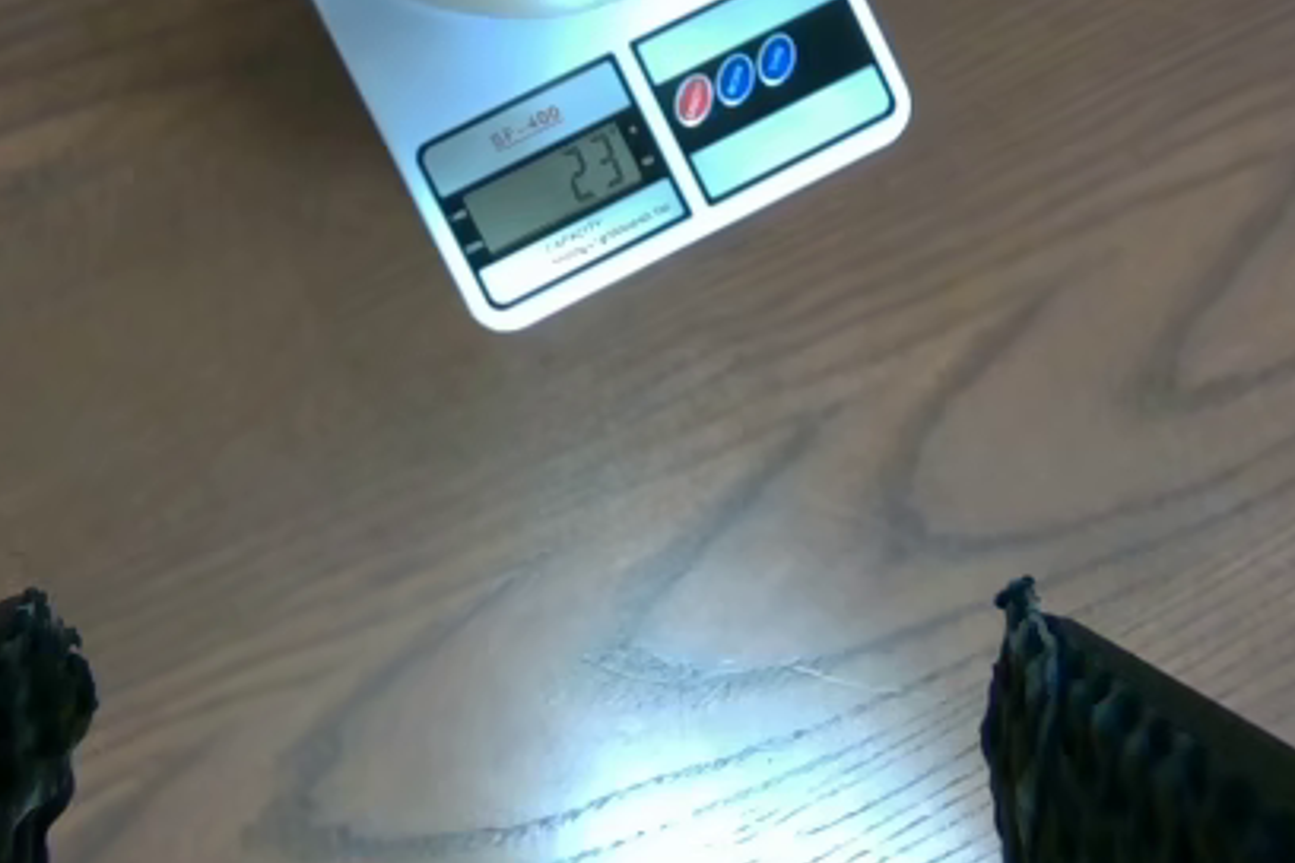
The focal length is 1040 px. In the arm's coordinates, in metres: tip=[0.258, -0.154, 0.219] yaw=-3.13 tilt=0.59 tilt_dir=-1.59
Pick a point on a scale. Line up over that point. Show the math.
Scale: pixel (798, 141)
Spot straight below the gripper: (527, 515)
Error right in the picture ~ 0.082 m
Error up in the picture ~ 0.115 m
Picture right, in the arm's axes = (cos(yaw), sin(yaw)) = (cos(-3.13), sin(-3.13)) = (-1.000, -0.012)
Picture up, in the arm's axes = (-sin(yaw), cos(yaw)) = (0.012, -1.000)
Move = error right * picture right + error up * picture up = 0.082 * (-1.000, -0.012) + 0.115 * (0.012, -1.000) = (-0.081, -0.116) m
New position = tip + move = (0.258, -0.154) + (-0.081, -0.116) = (0.177, -0.270) m
Distance to move = sqrt((-0.081)**2 + (-0.116)**2) = 0.141 m
Lined up before the move (within 0.02 m)? 0.141 >= 0.02, so no
